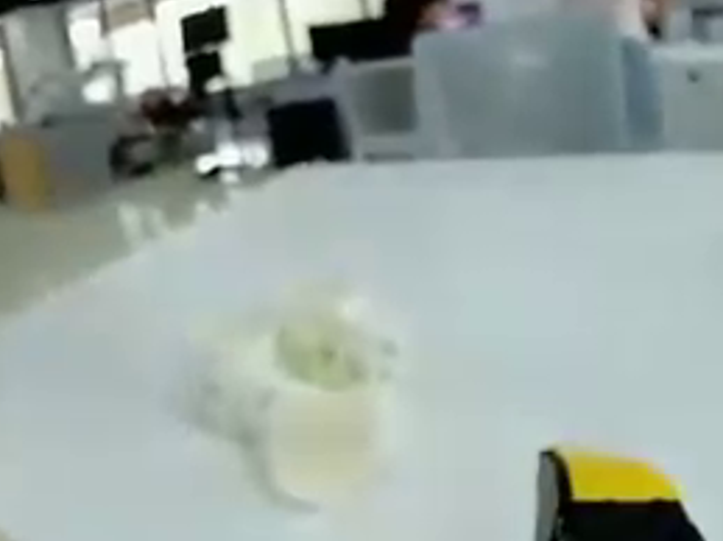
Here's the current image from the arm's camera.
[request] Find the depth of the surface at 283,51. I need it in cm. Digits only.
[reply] 527.2
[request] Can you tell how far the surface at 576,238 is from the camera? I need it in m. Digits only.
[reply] 0.701
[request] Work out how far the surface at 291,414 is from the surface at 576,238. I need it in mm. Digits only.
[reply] 478
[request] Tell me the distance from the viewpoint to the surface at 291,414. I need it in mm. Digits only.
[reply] 356
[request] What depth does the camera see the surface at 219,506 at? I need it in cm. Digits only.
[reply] 35.3
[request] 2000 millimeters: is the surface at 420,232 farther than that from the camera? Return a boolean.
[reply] false
